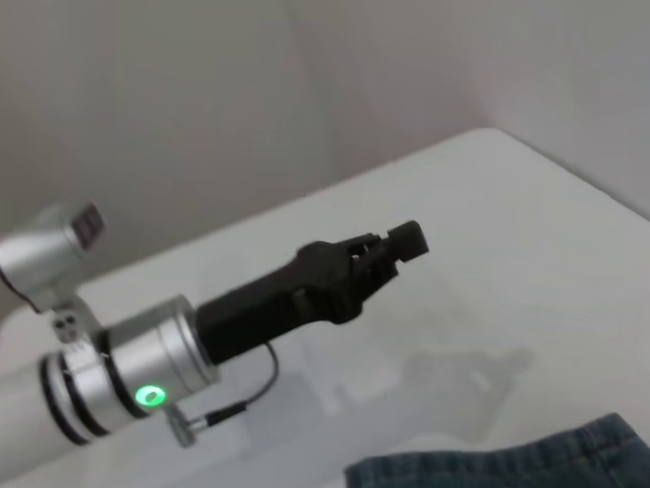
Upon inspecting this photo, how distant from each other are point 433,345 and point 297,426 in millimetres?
120

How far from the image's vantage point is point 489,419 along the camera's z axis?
437 millimetres

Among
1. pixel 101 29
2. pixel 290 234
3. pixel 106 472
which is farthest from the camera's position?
pixel 101 29

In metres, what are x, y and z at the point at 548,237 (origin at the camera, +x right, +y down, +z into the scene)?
(0.196, -0.006, 0.574)

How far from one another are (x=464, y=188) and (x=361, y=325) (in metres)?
0.212

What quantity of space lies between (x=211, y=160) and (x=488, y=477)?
4.435 feet

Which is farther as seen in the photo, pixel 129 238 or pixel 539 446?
pixel 129 238

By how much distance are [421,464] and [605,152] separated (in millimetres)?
322

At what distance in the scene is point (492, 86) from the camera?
71.6 cm

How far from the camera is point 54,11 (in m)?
1.342

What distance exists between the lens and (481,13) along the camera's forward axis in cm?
66.8

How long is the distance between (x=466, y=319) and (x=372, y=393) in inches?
3.91

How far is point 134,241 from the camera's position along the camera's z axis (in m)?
1.707

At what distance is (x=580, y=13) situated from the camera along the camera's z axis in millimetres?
515

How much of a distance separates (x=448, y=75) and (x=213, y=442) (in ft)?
1.788

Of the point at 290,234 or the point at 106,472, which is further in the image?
the point at 290,234

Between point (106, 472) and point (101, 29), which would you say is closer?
point (106, 472)

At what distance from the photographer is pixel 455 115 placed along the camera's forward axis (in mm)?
853

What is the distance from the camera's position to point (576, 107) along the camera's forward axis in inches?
22.87

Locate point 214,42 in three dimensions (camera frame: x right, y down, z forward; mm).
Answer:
(-247, -452, 1485)

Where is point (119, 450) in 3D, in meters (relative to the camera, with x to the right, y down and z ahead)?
(-0.157, 0.158, 0.504)

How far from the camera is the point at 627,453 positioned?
1.258 feet

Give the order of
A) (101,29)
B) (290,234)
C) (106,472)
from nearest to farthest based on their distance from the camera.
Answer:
(106,472)
(290,234)
(101,29)
